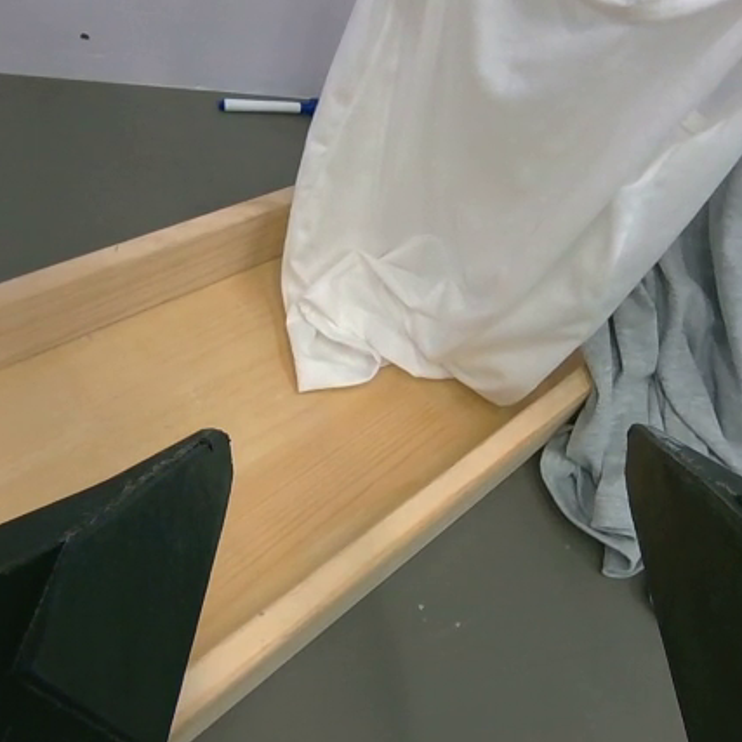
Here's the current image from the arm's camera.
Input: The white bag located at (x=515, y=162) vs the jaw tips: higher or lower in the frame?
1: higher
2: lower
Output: 1
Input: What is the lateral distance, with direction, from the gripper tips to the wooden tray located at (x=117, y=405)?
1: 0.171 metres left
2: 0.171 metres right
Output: 1
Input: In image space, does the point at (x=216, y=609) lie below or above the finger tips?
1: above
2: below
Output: 2
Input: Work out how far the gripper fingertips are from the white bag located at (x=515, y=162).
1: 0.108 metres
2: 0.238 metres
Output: 2
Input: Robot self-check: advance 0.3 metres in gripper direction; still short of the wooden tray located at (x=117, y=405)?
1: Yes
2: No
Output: 2
